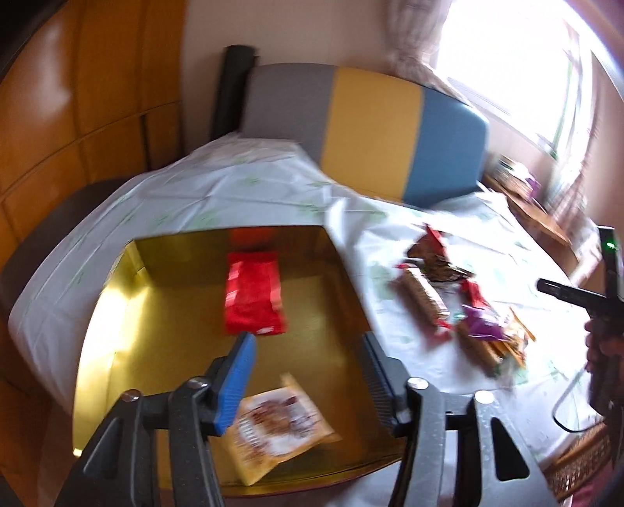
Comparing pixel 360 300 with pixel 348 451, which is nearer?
pixel 348 451

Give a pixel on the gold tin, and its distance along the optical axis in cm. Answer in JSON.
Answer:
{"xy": [117, 296], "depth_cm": 21.9}

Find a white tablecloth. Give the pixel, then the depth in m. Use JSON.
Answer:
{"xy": [234, 183], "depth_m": 0.476}

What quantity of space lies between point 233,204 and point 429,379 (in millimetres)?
414

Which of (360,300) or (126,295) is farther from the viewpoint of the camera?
(126,295)

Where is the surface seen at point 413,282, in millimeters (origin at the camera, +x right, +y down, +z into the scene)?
(141, 14, 296)

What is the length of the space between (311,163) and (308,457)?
2.820 feet

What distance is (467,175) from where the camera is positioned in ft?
2.769

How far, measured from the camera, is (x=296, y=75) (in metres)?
0.750

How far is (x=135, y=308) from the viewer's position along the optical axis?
23.7cm

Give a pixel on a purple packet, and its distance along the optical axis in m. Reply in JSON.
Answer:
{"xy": [484, 326], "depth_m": 0.224}

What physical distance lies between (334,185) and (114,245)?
0.468m

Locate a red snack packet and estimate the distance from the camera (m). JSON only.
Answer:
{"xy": [254, 298], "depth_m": 0.251}

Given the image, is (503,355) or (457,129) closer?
(503,355)

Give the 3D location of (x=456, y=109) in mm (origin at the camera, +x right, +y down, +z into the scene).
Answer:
(654, -707, 710)

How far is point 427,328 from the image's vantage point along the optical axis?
26.7 cm

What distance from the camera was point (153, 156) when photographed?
3.098 feet

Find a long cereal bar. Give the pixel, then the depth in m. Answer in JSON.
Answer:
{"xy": [423, 300], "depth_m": 0.279}

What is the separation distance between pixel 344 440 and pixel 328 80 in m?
1.095

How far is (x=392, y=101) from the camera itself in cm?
75.0

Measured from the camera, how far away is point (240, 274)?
10.82 inches

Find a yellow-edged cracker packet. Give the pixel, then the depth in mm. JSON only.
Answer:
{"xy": [279, 425], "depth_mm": 153}

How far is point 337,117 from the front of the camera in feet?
2.696
